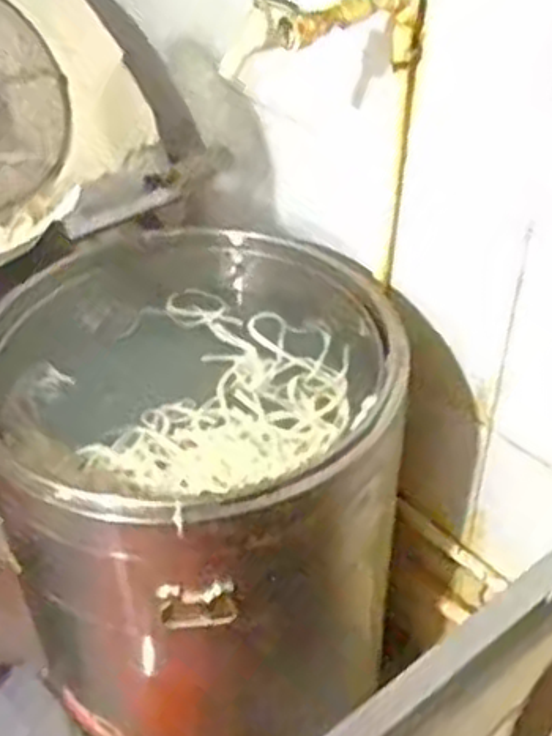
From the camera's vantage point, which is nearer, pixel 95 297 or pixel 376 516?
pixel 376 516

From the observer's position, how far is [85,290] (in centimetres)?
134.3

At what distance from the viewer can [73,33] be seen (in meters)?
1.484

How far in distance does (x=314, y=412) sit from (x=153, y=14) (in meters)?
0.712

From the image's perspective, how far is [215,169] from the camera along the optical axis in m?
1.460

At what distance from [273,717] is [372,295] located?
581 millimetres

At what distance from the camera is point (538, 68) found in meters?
1.040

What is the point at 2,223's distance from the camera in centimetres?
97.4

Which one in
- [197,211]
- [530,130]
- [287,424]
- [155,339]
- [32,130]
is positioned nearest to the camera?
[32,130]

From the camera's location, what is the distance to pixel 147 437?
3.883 feet

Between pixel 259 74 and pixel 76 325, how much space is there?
441 millimetres

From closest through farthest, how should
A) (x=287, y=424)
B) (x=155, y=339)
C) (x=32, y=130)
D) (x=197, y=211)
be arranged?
(x=32, y=130) < (x=287, y=424) < (x=155, y=339) < (x=197, y=211)

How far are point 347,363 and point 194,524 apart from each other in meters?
0.403

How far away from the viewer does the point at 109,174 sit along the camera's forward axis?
1393 mm

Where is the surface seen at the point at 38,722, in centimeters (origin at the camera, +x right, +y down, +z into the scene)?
(-40.2, 60.1, 162.1)

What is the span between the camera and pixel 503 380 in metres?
1.254

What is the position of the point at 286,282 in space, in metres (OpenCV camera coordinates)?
(0.014, -0.117, 1.338)

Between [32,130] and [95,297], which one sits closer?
[32,130]

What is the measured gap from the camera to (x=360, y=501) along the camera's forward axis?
3.656 ft

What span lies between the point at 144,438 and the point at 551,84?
2.005ft

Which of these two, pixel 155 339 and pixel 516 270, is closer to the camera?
pixel 516 270

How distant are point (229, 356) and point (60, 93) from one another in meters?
0.433

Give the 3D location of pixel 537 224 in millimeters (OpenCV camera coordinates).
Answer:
(295, -162, 1107)
